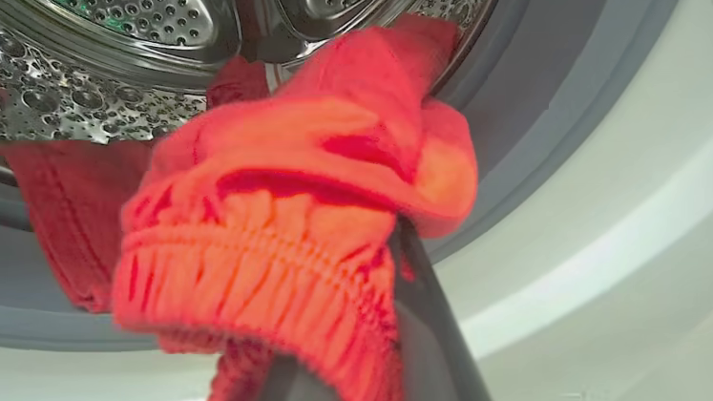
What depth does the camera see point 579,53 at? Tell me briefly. 14.1cm or so.
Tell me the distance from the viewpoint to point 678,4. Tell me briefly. About 13.5cm.
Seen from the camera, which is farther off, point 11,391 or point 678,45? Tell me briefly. It would be point 11,391.
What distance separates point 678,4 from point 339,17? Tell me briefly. Somewhere around 36.3cm.
